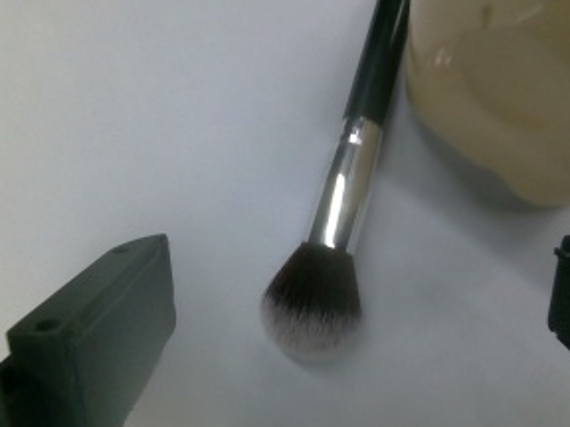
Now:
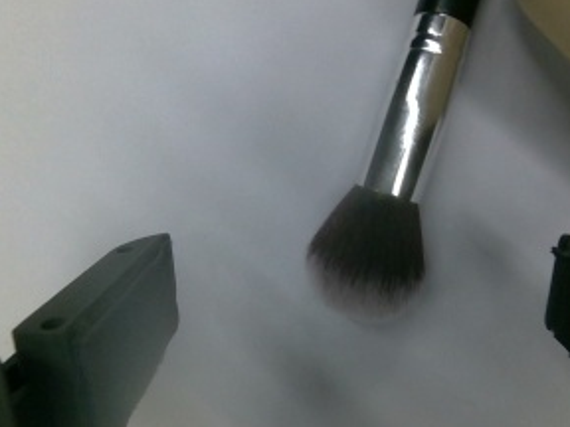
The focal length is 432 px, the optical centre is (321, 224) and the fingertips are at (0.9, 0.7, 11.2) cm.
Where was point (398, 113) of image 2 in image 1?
[333, 187]
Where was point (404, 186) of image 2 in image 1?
[340, 240]
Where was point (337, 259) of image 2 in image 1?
[285, 297]
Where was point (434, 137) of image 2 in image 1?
[361, 204]
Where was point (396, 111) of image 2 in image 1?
[331, 186]
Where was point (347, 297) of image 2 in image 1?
[293, 329]
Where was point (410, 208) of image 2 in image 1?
[346, 258]
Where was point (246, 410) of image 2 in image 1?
out of view
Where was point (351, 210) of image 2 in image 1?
[299, 258]
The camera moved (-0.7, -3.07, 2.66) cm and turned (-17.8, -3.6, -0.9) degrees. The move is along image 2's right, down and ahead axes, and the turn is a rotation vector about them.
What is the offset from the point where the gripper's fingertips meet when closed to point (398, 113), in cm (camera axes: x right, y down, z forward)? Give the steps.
In image 1: (333, 187)
Lens distortion: small
Without the rotation = (333, 187) rotated by (17.8, 3.6, 0.9) degrees = (364, 43)
Shift in y = 43 − 113 = -70 px
Pixels from centre = 43 − 224 = -181 px
Depth = (focal length × move down − pixels from centre × move ahead) ÷ shift = (432 × (-3.07) − (-181) × 2.66) ÷ (-70) = (-1326.24 − (-481.46)) ÷ (-70) = -844.78 ÷ (-70) = 12.1 cm
Right of the camera = (x − centre x) × depth ÷ focal length = (398 − 321) × 12.1 ÷ 432 = 2.2 cm
Down from the camera = (y − centre y) × depth ÷ focal length = (113 − 224) × 12.1 ÷ 432 = -3.1 cm
From the fingertips = (right, down, depth) − fingertips = (2.2, -3.1, 12.1) − (0.9, 0.7, 11.2) = (1.3, -3.8, 0.9) cm
Would the fingertips close on that exact spot? no
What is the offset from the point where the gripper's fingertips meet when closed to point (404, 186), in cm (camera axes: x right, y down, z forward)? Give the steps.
In image 1: (340, 240)
Lens distortion: small
Without the rotation = (340, 240) rotated by (17.8, 3.6, 0.9) degrees = (370, 103)
Shift in y = 103 − 186 = -83 px
Pixels from centre = 103 − 224 = -121 px
Depth = (focal length × move down − pixels from centre × move ahead) ÷ shift = (432 × (-3.07) − (-121) × 2.66) ÷ (-83) = (-1326.24 − (-321.86)) ÷ (-83) = -1004.38 ÷ (-83) = 12.1 cm
Right of the camera = (x − centre x) × depth ÷ focal length = (404 − 321) × 12.1 ÷ 432 = 2.3 cm
Down from the camera = (y − centre y) × depth ÷ focal length = (186 − 224) × 12.1 ÷ 432 = -1.1 cm
From the fingertips = (right, down, depth) − fingertips = (2.3, -1.1, 12.1) − (0.9, 0.7, 11.2) = (1.4, -1.8, 0.9) cm
Would the fingertips close on that exact spot? maybe
